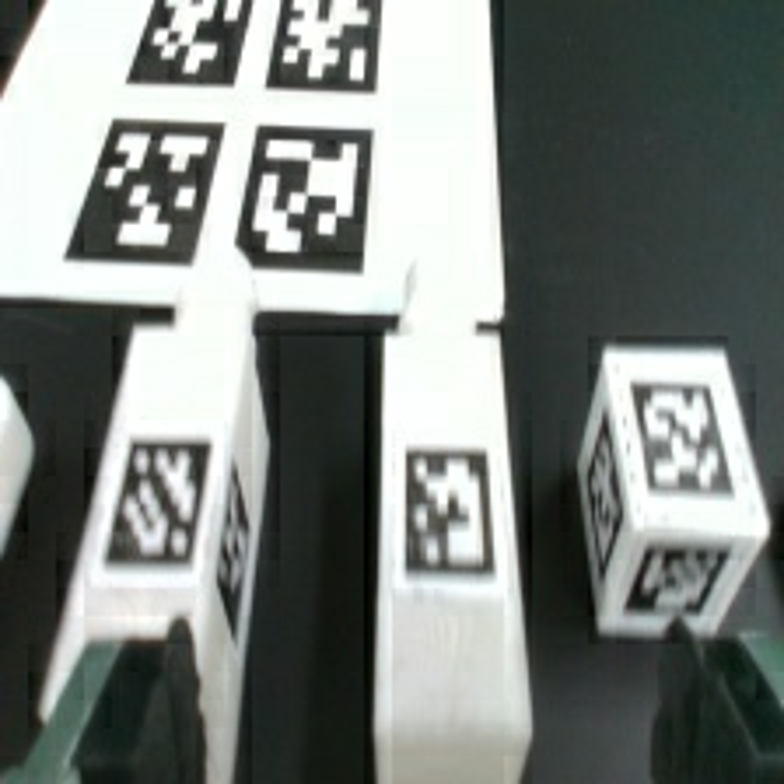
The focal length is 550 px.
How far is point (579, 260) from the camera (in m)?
0.198
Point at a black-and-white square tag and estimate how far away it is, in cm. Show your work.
Position in the image: (306, 197)
Edges: (245, 194), (364, 203)
Apparent span = √((364 - 245)² + (203 - 194)²) = 119 px
True span ≈ 4.6 cm
Depth = focal length × true span / apparent span = 550 × 4.6 / 119 = 21.3 cm
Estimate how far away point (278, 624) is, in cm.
14.8
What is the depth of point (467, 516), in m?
0.122
